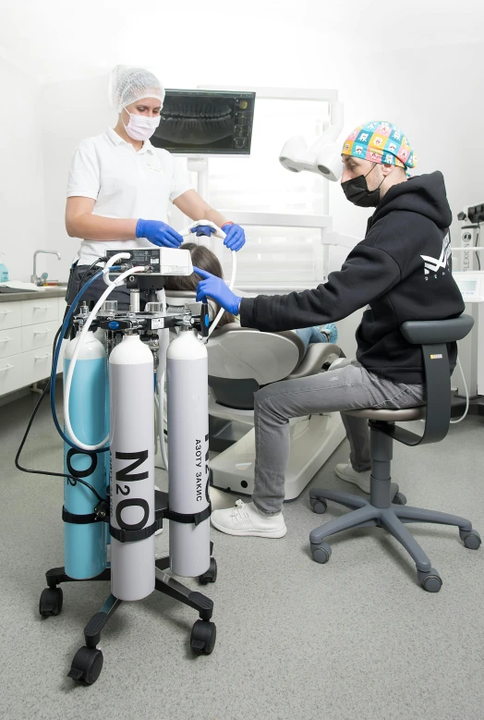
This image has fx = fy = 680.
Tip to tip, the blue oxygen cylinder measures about 0.75 meters.
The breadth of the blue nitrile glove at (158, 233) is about 0.08 meters.
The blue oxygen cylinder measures 0.12 meters across.
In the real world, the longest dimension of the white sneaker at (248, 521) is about 0.31 meters.
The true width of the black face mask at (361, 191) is 0.18 meters.
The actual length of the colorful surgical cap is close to 0.27 meters.
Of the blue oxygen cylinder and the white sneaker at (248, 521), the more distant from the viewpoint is the white sneaker.
